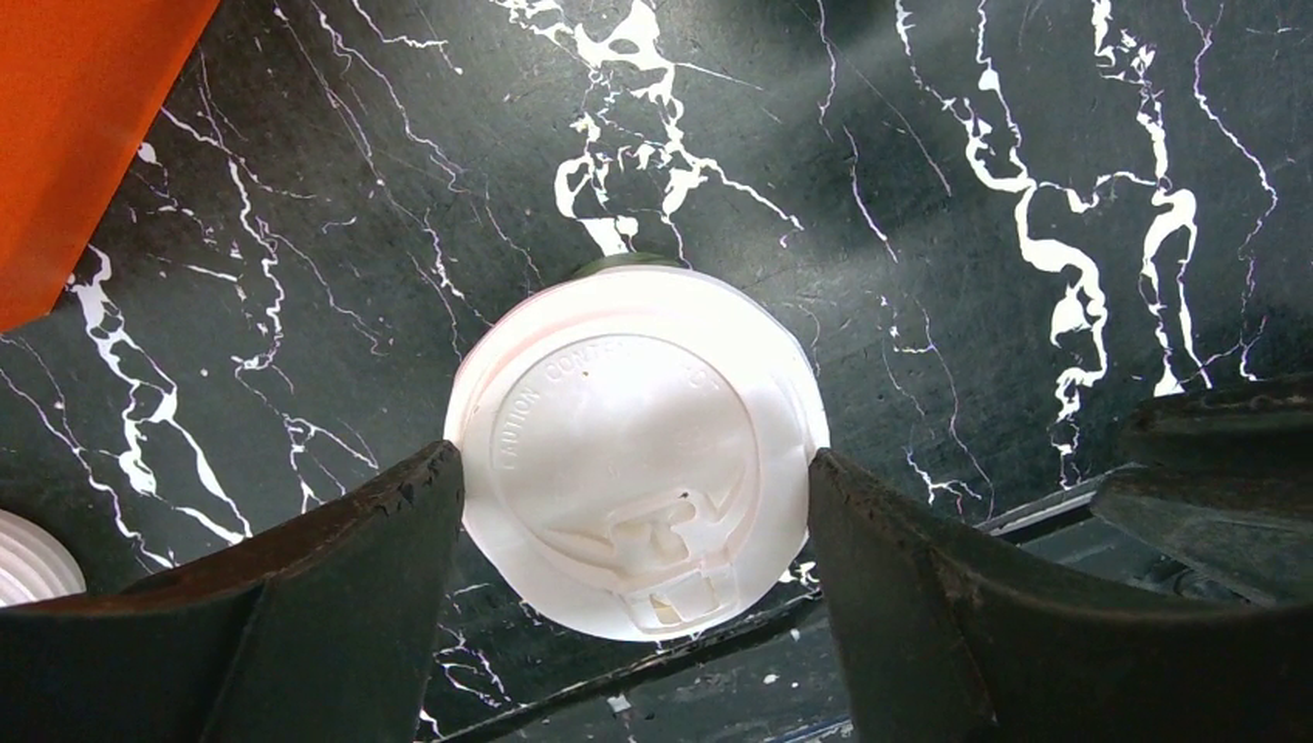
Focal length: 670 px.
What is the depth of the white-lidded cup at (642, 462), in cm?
15.2
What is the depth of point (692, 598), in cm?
15.2
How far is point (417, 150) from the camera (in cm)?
23.3
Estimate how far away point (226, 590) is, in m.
0.068
